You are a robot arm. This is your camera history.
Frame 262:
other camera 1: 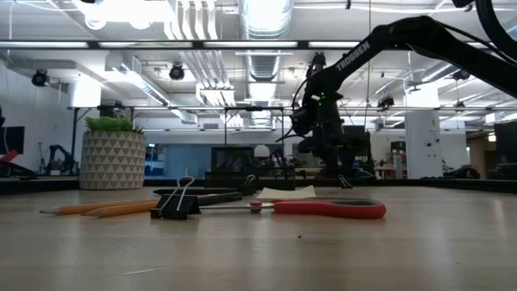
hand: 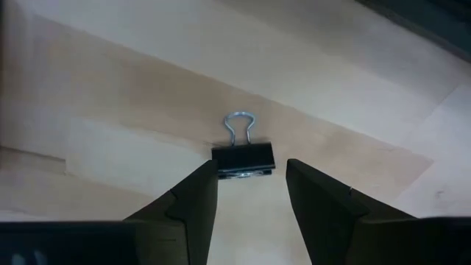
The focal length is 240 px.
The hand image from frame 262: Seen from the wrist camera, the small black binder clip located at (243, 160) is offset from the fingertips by 0.7cm left.
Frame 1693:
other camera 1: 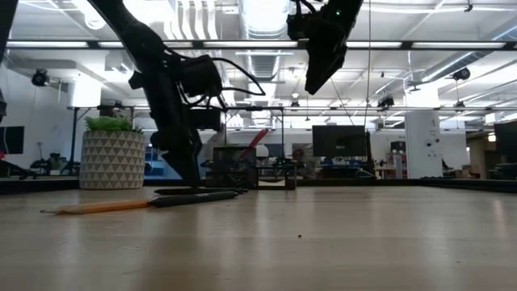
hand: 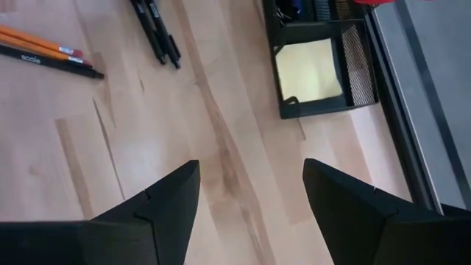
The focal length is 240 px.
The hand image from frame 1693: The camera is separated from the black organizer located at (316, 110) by 30.6cm.
